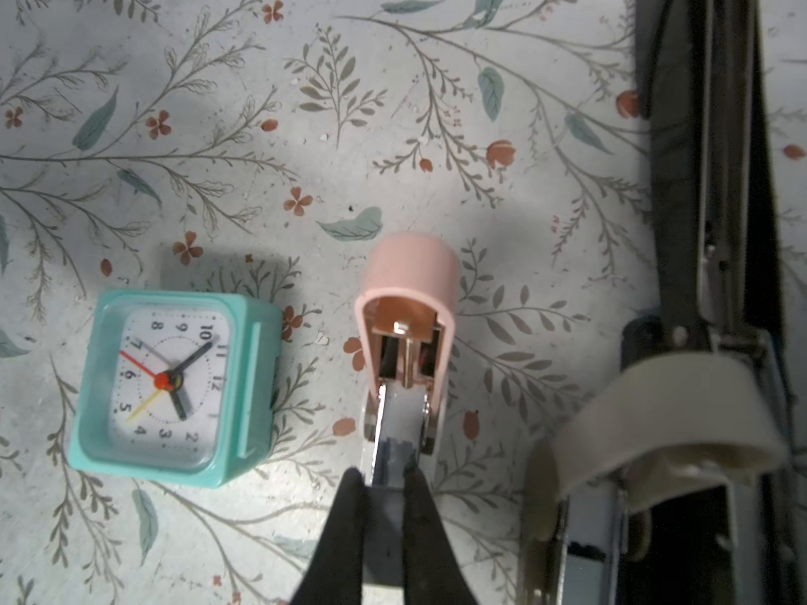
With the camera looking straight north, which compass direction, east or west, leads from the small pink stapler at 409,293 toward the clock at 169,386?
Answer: west
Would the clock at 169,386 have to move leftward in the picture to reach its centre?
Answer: no
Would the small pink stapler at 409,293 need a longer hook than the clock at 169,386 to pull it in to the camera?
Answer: no
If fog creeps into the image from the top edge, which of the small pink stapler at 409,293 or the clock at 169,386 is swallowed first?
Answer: the small pink stapler
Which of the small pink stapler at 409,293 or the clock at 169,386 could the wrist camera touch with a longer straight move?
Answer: the clock
